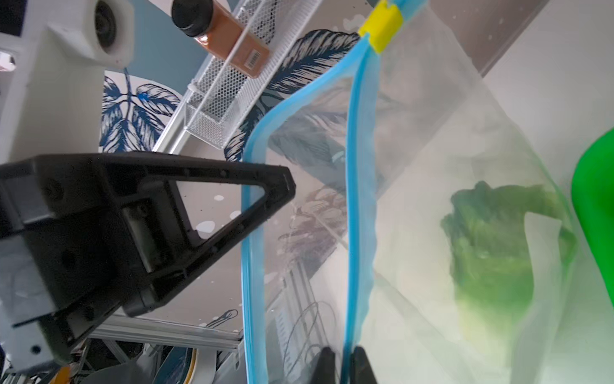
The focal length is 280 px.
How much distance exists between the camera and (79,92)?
0.141 m

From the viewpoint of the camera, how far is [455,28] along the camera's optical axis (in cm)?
49.4

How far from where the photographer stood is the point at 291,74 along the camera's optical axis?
480 mm

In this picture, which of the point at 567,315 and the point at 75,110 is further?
the point at 567,315

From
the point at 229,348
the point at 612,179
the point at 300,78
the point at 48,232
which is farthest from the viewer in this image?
the point at 229,348

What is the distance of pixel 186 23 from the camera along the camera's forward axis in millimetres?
299

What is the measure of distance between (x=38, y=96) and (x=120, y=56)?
41 mm

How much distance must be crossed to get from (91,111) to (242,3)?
0.330m

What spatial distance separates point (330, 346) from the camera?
383 millimetres

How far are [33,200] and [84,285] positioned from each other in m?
0.034

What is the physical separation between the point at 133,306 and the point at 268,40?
1.131 feet

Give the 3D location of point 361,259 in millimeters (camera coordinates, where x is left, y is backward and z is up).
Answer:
(-17, -83, -19)

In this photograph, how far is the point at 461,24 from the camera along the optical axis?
0.493 meters

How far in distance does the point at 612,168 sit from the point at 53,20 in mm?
402

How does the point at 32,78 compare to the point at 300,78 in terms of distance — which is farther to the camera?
the point at 300,78

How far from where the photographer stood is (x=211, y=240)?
5.65 inches

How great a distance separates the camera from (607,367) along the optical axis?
24.0cm

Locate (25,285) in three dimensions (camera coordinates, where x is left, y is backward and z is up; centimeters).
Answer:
(9.0, -10.2, -2.8)

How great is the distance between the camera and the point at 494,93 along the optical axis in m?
0.452

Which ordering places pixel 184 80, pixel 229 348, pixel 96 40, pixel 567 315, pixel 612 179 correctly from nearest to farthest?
pixel 96 40, pixel 612 179, pixel 567 315, pixel 184 80, pixel 229 348

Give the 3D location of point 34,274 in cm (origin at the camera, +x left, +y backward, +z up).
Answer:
(8.8, -10.2, -2.5)

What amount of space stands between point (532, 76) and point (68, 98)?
0.551 m

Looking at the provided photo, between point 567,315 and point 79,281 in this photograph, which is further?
point 567,315
